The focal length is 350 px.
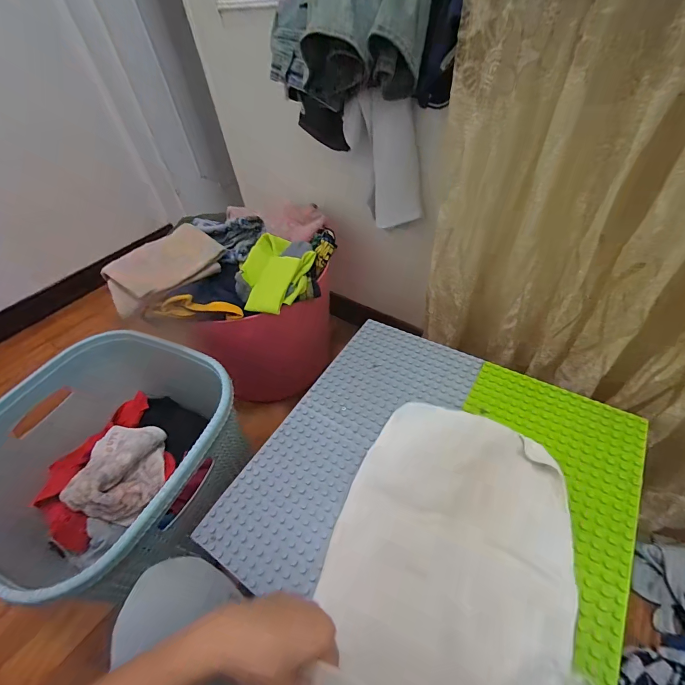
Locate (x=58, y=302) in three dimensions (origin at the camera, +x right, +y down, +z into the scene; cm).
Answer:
(-109.6, -15.3, 135.9)

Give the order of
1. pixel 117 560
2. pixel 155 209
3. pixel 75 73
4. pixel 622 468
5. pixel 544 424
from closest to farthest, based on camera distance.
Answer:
pixel 117 560
pixel 622 468
pixel 544 424
pixel 75 73
pixel 155 209

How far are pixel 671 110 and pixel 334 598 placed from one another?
2.436ft

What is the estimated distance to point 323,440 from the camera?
592 millimetres

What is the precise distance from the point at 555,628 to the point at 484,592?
7.6 centimetres

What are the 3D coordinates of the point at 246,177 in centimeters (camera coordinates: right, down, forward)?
(-30.0, -51.5, 110.0)

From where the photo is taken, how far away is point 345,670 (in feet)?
1.268

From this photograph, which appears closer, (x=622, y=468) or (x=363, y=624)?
(x=363, y=624)

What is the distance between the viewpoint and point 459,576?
0.430 m

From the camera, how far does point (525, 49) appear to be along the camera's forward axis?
1.581 ft

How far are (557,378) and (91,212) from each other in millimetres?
1601

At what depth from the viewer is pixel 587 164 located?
21.40 inches

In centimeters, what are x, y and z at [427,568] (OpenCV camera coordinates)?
(10.6, 28.2, 44.1)

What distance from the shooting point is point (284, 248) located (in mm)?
808

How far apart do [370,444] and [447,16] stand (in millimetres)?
659

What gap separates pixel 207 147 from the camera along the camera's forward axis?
62.62 inches

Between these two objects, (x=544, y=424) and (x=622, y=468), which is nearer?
(x=622, y=468)

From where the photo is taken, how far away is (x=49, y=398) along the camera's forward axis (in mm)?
697

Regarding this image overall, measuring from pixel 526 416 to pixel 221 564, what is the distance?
515 mm

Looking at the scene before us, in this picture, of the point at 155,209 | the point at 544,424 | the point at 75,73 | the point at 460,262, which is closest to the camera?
the point at 544,424

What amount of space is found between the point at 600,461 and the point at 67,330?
179.9 cm

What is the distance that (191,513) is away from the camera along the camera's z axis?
1.900ft

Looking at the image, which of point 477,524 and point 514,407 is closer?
point 477,524
